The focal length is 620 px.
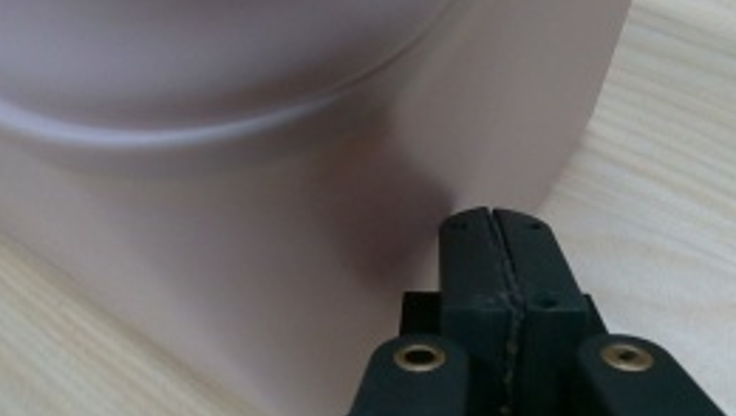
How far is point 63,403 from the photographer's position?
16.8 cm

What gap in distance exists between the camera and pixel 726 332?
16.4cm

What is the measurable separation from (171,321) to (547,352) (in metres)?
0.094

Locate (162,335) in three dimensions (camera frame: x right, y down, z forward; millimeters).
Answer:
(-51, 32, 160)

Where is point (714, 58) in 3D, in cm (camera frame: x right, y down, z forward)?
(13.4, -5.8, 22.5)

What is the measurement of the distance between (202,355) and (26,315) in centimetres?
7.0

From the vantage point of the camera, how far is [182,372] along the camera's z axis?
0.170 meters

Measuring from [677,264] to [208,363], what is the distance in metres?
0.136

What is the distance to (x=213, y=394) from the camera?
16.5cm

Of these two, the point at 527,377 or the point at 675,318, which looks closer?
the point at 527,377

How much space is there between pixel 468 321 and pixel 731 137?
17.5 cm

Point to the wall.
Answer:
[304,208]

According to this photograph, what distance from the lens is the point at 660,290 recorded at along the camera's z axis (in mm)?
173

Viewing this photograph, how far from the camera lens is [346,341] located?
113 mm

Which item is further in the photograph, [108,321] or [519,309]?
[108,321]

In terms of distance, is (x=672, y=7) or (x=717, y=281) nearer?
(x=717, y=281)

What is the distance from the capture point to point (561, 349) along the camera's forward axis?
75 millimetres

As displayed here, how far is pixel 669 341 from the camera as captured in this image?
16.4 centimetres
